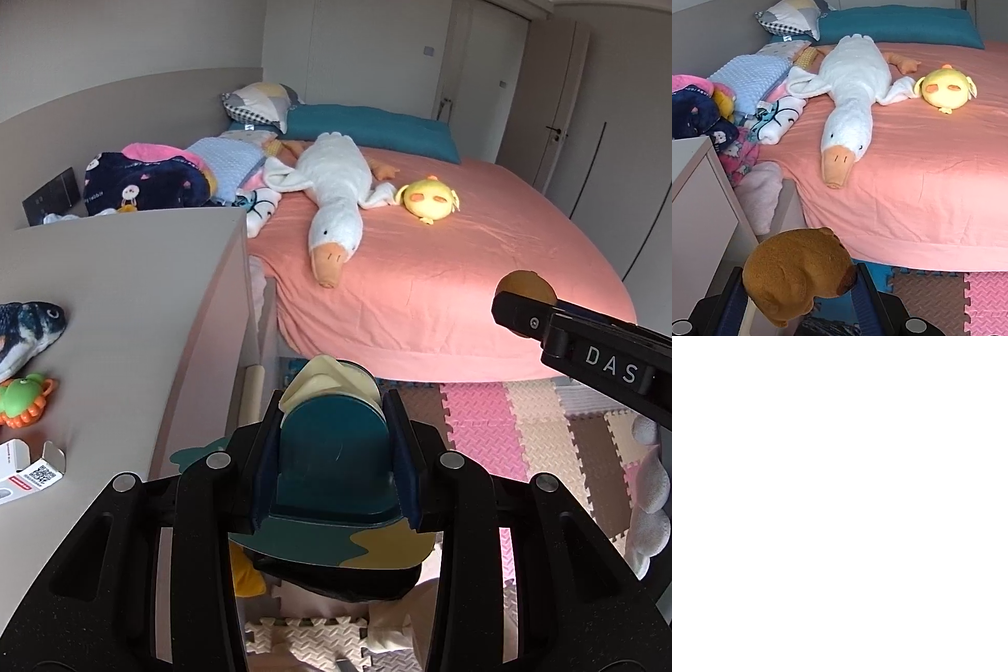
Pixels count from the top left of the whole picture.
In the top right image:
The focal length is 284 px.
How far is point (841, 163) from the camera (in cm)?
69.5
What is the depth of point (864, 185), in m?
0.739
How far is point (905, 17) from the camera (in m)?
1.394
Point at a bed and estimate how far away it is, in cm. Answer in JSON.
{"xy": [1007, 168], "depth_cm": 61.9}
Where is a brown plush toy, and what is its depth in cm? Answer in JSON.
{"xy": [795, 276], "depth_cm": 10.1}
